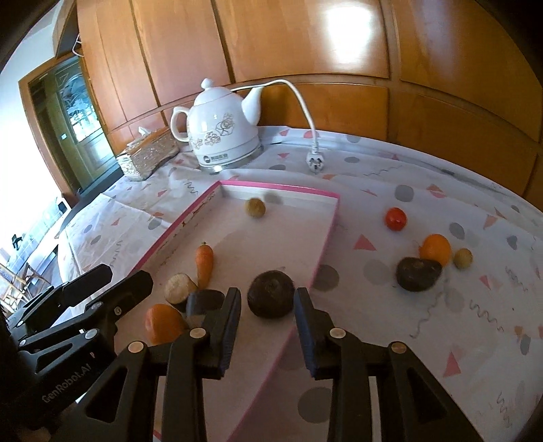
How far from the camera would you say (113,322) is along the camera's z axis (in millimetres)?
85

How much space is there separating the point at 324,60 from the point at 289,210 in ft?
1.072

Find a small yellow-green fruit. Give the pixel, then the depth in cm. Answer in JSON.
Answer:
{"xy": [255, 207], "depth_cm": 26.6}

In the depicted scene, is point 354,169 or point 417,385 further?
point 354,169

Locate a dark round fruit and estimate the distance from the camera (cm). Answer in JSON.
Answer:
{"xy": [270, 294], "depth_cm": 16.7}

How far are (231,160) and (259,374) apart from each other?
1.233 feet

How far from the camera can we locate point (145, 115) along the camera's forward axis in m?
0.678

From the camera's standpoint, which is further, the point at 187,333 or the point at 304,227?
the point at 304,227

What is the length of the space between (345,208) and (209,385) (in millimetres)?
250

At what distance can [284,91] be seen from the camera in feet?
1.273

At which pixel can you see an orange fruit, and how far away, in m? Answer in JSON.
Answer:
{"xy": [435, 250], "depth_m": 0.162}

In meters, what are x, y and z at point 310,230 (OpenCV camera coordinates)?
(0.051, -0.007, 0.241)

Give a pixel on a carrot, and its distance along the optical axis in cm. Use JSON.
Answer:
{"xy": [204, 263], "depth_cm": 21.5}

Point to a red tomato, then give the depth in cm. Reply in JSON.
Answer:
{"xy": [395, 218], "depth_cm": 21.4}

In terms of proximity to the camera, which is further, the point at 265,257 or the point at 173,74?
the point at 173,74

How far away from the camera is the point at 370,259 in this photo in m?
0.202

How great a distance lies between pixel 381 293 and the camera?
0.174 metres

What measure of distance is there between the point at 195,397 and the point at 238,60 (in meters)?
0.577

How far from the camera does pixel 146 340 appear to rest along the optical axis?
172mm

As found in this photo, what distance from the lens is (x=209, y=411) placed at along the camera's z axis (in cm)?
12.0

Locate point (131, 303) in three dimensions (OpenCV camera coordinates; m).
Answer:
(-0.082, 0.041, 0.103)

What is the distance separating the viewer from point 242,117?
1.167 feet

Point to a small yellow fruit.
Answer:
(463, 259)
